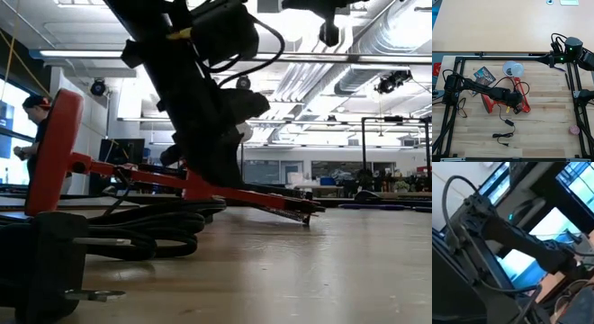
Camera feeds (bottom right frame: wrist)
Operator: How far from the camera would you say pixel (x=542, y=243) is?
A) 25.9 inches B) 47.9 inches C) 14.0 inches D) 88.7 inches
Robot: A) 25.9 inches
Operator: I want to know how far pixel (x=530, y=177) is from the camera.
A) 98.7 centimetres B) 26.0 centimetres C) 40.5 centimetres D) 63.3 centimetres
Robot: A) 98.7 centimetres
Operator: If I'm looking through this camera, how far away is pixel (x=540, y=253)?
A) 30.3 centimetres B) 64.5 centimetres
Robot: B) 64.5 centimetres
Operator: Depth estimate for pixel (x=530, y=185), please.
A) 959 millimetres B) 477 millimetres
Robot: A) 959 millimetres
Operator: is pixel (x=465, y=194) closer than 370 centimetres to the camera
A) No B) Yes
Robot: B) Yes
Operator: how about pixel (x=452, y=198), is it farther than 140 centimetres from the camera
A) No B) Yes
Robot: B) Yes
